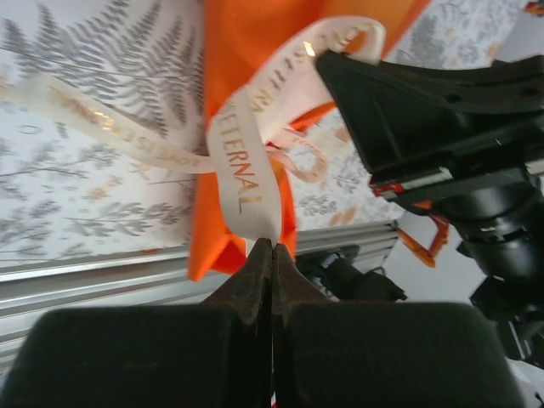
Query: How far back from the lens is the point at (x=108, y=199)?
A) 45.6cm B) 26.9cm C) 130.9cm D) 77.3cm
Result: B)
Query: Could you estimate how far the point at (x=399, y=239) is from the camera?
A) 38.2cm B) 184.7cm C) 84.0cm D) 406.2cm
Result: C)
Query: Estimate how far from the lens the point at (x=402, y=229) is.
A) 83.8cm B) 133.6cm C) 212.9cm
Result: A)
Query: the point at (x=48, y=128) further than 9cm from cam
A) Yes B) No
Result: A)
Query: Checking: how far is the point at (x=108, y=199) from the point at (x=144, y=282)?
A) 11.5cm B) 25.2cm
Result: A)
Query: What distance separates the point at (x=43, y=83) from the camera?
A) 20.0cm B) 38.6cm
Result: A)
